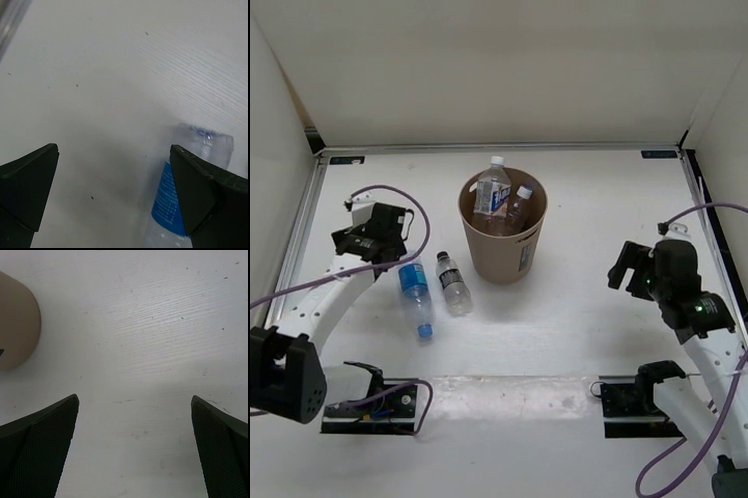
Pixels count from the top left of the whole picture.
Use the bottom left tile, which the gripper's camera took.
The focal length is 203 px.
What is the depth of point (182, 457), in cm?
28.2
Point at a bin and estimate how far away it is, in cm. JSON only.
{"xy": [4, 322], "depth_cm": 25.5}
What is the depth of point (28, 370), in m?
0.341
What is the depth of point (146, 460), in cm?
29.6
